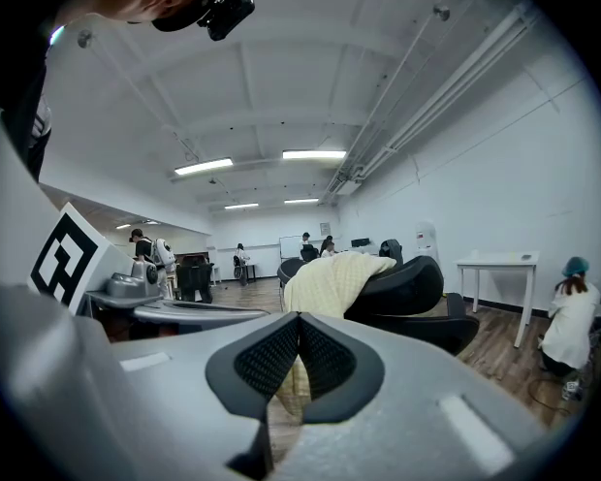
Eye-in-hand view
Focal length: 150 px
The spot at [294, 129] — depth in centimetres? Digits only.
259
What is the depth value of the spot at [412, 254] in centimetres? Digits only.
248
Depth to the spot at [352, 162], please. I need it in centimetres. Digits only.
342
Let me know whether the spot at [400, 276] is farther from the camera than 27 centimeters.
no
